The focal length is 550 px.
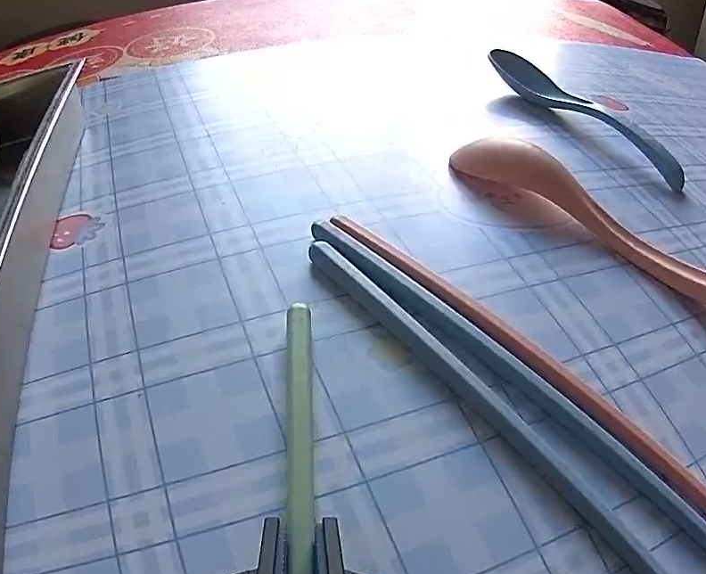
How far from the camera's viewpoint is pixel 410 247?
0.21 meters

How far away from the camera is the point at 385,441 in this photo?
14.5cm

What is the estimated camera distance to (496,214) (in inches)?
9.01

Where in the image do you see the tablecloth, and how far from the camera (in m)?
[168, 335], 0.169 m

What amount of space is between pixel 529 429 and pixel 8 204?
0.18 m

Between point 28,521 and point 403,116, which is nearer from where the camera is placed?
point 28,521

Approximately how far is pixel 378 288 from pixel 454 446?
0.06m

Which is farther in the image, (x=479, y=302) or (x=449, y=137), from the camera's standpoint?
(x=449, y=137)

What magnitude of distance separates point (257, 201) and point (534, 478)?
152 millimetres

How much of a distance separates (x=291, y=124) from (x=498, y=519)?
221 mm

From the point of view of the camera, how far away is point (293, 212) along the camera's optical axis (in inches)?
8.68

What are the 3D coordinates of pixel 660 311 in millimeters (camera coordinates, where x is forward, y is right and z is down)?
(193, 121, 4)

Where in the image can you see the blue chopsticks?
[519,430]

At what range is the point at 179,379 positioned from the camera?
0.515ft

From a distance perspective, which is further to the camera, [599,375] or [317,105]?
[317,105]

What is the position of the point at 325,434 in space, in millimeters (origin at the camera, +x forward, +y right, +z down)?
(146, -7, 40)

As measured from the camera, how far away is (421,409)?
15.4 centimetres

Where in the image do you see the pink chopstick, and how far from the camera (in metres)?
(591, 403), 0.152 metres

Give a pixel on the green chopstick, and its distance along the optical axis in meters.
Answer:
(299,442), 0.141 meters

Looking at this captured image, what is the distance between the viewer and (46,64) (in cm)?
39.0

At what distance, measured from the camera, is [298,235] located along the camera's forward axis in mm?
209
